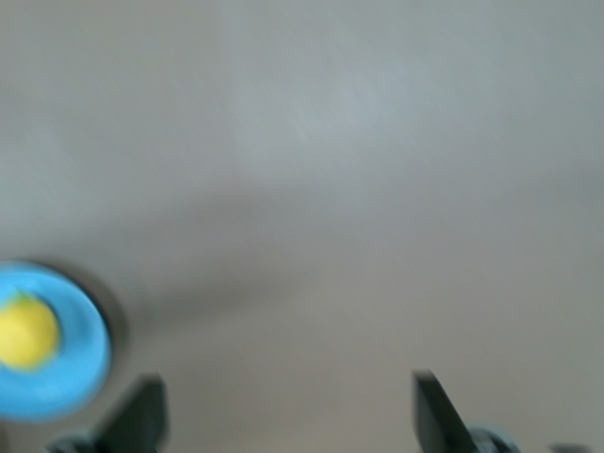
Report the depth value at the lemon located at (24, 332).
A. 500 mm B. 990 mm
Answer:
A
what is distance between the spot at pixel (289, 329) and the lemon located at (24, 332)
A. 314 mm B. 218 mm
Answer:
A
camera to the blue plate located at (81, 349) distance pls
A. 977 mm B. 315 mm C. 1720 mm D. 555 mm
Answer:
D
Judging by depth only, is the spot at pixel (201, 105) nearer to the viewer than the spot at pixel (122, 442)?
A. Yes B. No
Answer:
B
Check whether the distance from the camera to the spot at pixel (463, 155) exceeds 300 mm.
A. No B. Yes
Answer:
B
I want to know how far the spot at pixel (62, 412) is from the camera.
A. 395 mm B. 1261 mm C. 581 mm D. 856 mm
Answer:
C
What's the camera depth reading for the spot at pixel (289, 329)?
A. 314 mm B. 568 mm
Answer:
B
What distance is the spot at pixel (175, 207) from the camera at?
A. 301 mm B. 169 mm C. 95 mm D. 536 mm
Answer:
D
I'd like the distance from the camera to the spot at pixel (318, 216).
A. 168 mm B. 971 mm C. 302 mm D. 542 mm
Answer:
D
